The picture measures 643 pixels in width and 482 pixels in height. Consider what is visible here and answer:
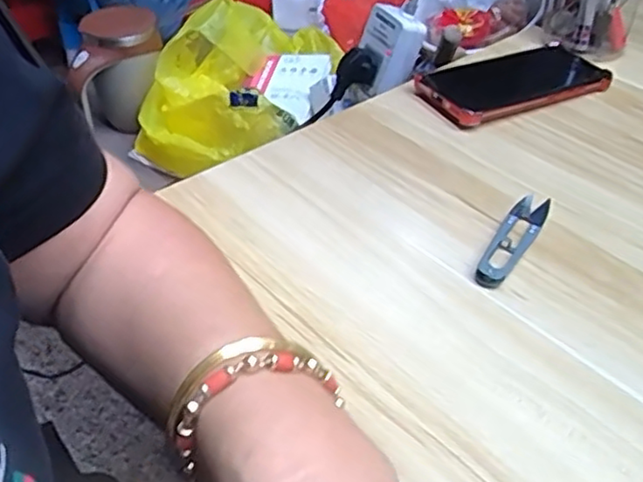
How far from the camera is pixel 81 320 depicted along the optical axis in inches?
10.76

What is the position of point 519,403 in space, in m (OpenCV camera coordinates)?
(0.101, 0.083, 0.330)

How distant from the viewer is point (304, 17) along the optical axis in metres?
1.06

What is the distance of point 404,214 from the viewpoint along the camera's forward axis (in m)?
0.44

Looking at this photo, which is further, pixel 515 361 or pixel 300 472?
pixel 515 361

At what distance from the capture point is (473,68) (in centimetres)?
58.1

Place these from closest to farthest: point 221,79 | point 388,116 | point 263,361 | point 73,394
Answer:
point 263,361 → point 73,394 → point 388,116 → point 221,79

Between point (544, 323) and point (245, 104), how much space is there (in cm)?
41.7

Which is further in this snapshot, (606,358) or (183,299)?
(606,358)

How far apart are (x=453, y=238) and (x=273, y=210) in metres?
0.12

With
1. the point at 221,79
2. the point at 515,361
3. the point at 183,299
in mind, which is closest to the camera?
the point at 183,299

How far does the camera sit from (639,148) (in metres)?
0.51

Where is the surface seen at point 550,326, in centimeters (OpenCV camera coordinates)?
(13.2, 4.9, 37.1)

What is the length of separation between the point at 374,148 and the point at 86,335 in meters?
0.29

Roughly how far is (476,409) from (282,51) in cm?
62.4

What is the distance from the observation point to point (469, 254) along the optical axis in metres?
0.41

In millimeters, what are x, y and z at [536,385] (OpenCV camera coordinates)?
(113, 76, 338)

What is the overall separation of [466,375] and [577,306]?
9.0cm

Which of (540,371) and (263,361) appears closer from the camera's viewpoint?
(263,361)

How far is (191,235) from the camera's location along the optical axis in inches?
11.78

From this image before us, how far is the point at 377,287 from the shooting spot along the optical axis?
1.272ft

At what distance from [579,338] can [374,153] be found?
0.21m

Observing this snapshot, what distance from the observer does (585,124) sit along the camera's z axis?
538 mm
